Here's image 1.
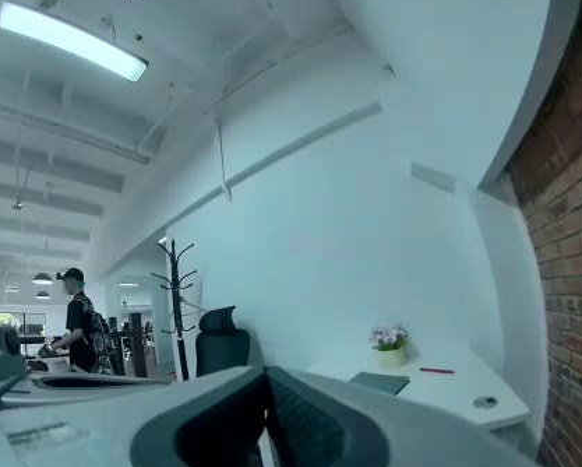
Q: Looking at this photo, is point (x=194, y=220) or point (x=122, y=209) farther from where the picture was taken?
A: point (x=122, y=209)
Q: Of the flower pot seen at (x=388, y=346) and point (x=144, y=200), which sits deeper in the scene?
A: point (x=144, y=200)
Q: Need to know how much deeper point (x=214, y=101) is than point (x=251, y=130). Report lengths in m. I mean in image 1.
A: 0.48 m
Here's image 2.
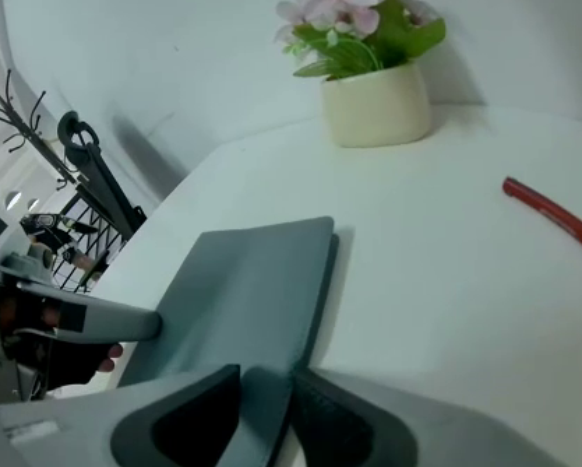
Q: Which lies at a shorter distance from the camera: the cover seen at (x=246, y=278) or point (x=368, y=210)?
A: the cover seen at (x=246, y=278)
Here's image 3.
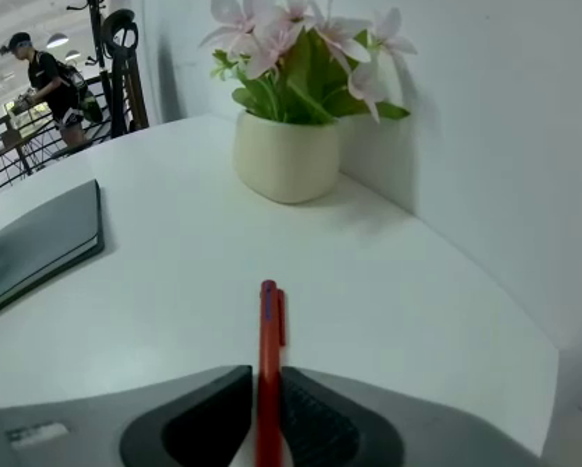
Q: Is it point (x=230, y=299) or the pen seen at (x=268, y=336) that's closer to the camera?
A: the pen seen at (x=268, y=336)
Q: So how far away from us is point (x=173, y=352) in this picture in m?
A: 0.10 m
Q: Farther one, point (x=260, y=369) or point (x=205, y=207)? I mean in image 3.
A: point (x=205, y=207)
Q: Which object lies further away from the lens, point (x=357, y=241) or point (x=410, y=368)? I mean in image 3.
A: point (x=357, y=241)
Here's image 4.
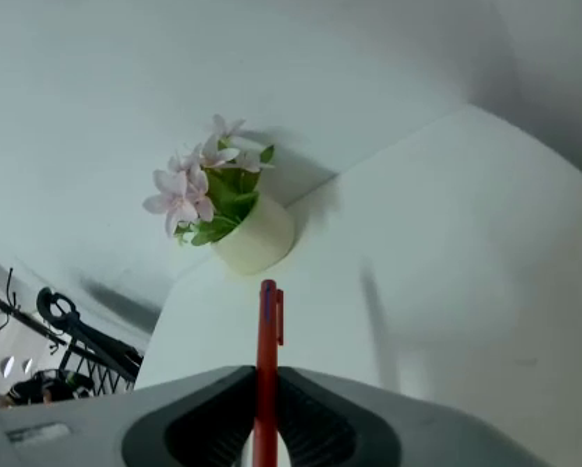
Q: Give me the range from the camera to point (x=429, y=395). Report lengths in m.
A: 0.10 m
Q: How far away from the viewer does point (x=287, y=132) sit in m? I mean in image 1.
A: 1.56 m
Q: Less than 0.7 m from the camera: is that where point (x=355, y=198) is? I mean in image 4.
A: yes
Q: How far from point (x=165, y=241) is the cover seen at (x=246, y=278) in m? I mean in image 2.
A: 0.22 m
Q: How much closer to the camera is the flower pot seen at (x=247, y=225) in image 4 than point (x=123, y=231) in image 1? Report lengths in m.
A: 2.79 m
